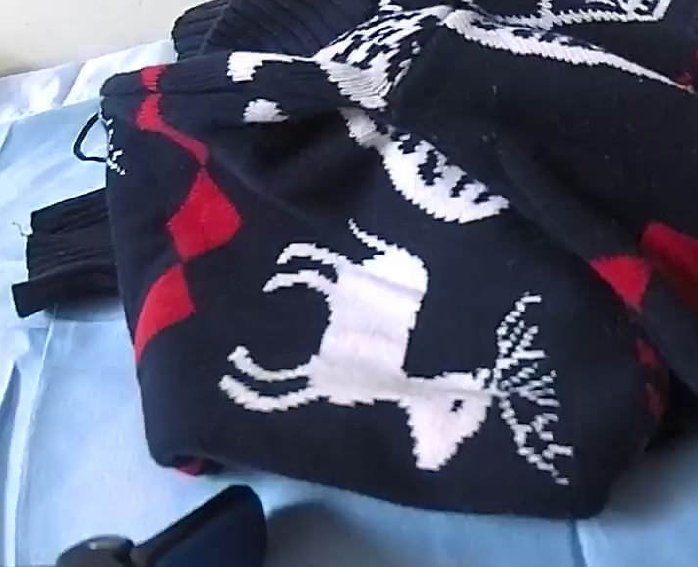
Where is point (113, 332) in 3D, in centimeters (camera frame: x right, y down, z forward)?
(-7.1, 1.4, 21.3)

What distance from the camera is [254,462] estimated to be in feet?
0.466

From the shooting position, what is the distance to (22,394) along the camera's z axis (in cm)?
19.5

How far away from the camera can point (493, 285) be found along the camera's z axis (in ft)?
0.483

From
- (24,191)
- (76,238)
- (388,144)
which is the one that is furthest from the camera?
(24,191)

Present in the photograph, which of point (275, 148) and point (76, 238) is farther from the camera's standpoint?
point (76, 238)

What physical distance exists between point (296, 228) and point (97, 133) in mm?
223

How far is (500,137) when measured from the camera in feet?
0.454

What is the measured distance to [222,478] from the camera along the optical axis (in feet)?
0.536

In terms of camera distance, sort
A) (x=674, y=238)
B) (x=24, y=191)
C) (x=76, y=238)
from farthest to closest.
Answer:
(x=24, y=191) → (x=76, y=238) → (x=674, y=238)

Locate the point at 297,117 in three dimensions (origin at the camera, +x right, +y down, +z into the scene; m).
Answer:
(-0.012, -0.037, 0.161)

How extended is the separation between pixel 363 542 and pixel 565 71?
103 mm

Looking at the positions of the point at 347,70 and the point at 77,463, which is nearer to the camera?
the point at 347,70

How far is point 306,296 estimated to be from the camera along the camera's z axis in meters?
0.166

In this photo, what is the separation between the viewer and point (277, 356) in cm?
15.5

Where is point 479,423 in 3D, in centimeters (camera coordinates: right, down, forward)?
(2.4, 2.6, 13.5)

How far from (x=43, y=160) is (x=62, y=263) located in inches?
4.93

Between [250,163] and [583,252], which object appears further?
[250,163]

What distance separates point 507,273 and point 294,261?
52mm

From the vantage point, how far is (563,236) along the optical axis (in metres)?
0.137

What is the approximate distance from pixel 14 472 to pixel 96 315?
6.2cm

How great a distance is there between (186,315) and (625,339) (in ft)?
0.320

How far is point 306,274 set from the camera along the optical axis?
0.169 m
